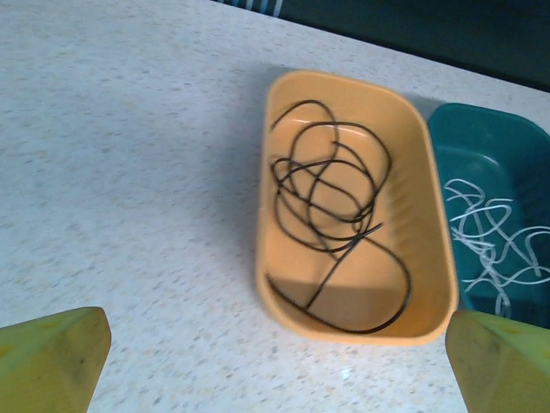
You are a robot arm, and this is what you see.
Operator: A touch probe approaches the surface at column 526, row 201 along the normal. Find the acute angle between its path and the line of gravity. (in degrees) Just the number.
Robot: 82
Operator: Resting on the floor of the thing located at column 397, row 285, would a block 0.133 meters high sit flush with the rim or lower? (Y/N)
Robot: N
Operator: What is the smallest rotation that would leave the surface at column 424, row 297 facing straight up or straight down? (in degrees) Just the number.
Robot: 84
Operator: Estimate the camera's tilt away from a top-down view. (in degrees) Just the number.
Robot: 28
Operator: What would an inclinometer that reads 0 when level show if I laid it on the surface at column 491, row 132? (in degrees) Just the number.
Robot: 82
